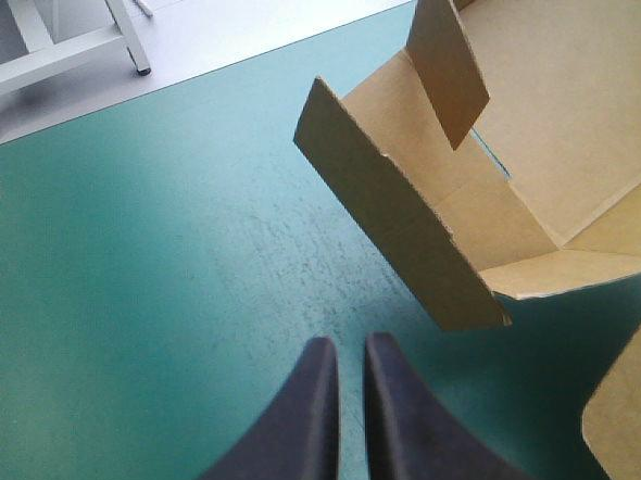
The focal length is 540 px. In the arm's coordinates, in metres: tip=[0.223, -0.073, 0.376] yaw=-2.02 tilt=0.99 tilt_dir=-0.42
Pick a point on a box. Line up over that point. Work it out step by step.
Box: pixel (563, 194)
Going straight down, the gripper lands: below the image
Error right in the image ~ 0.154 m
Error up in the image ~ 0.208 m
Image right, in the arm's axes = (cos(yaw), sin(yaw)) = (cos(-2.02), sin(-2.02)) = (-0.434, -0.901)
Image up, in the arm's axes = (-sin(yaw), cos(yaw)) = (0.901, -0.434)
Move = error right * image right + error up * image up = 0.154 * (-0.434, -0.901) + 0.208 * (0.901, -0.434) = (0.121, -0.229) m
Target = tip + move = (0.223, -0.073) + (0.121, -0.229) = (0.344, -0.302) m
Distance to move = sqrt(0.121**2 + (-0.229)**2) = 0.259 m
Lined up to begin with (within 0.02 m)? 0.259 >= 0.02, so no
